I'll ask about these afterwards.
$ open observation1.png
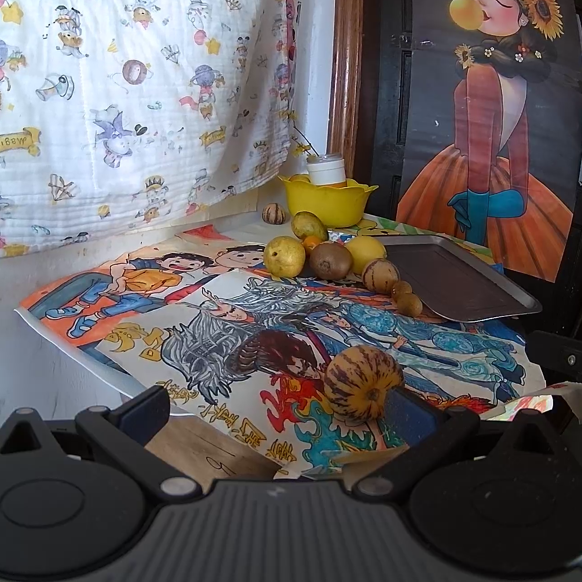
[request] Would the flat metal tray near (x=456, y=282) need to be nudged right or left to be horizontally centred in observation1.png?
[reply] Left.
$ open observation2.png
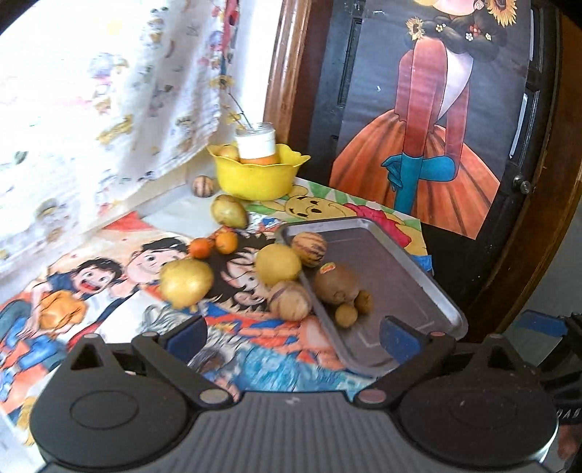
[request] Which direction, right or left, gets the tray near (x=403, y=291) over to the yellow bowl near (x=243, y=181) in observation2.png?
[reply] Left.
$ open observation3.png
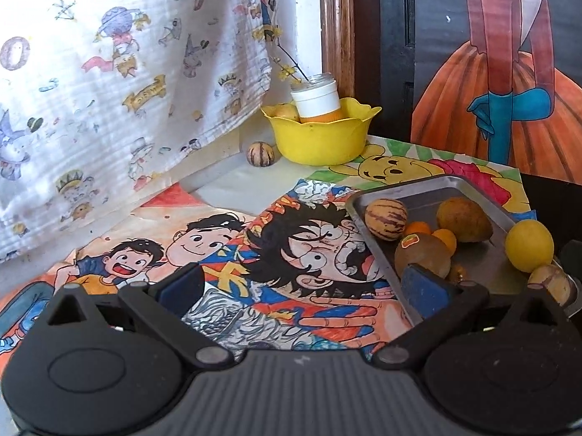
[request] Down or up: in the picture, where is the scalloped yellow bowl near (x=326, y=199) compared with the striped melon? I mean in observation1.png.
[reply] Up.
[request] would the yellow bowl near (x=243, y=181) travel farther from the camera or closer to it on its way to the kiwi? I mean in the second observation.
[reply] Closer.
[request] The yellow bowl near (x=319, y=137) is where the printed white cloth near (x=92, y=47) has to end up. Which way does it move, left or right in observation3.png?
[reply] Right.
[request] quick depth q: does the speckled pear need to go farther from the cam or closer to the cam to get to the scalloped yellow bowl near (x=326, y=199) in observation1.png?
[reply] Farther.
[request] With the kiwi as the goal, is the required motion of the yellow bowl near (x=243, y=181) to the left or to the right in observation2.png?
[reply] Right.
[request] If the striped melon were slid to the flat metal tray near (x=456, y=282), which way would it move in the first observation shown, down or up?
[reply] Up.
